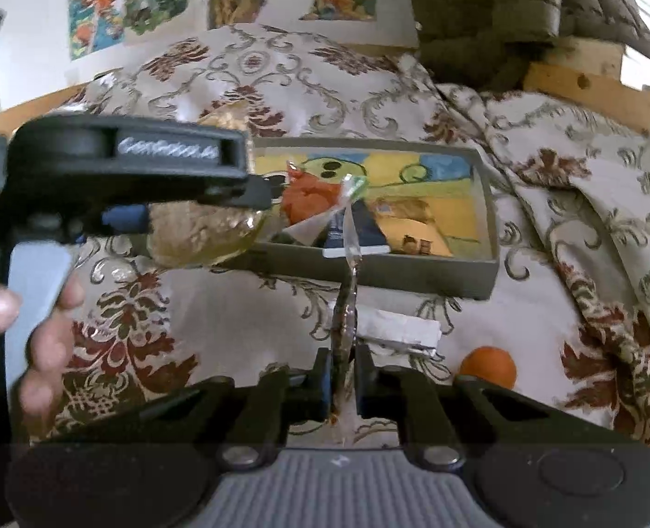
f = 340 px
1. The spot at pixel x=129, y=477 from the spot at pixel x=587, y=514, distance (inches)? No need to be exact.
3 in
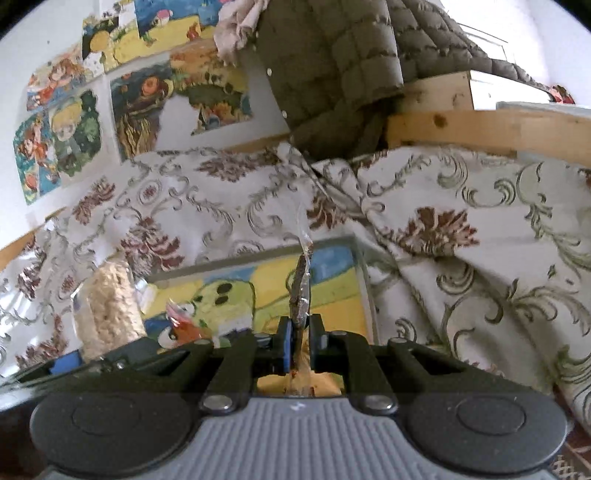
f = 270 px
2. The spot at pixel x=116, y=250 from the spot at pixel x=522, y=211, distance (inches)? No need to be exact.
25 in
